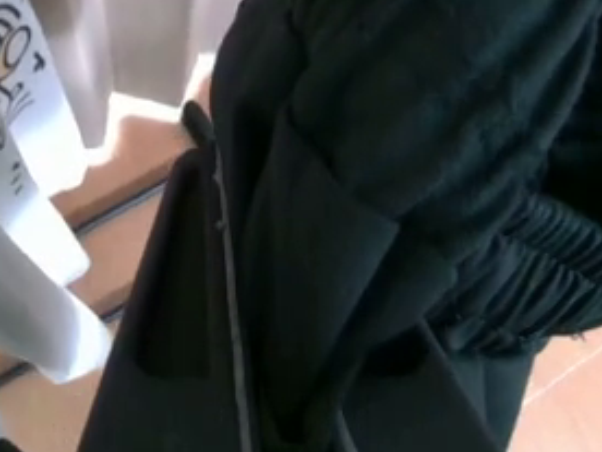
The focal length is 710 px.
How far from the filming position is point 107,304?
119.8 centimetres

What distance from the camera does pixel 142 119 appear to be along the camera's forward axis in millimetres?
1315

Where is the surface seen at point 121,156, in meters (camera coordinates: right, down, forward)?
(-0.333, -0.130, 1.286)

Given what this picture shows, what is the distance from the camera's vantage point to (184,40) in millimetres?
1097

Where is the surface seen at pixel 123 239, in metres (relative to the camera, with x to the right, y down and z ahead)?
(-0.315, 0.022, 1.239)

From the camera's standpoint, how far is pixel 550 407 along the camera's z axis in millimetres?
1316

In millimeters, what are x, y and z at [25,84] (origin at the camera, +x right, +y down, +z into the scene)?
(-254, -131, 624)

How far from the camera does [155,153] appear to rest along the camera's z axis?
129.8cm

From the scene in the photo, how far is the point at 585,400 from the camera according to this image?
133.0cm

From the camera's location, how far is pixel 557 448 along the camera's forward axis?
1296mm

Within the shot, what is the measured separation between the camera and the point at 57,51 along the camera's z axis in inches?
33.53

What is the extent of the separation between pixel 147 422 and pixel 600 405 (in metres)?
1.39

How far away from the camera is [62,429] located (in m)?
1.13
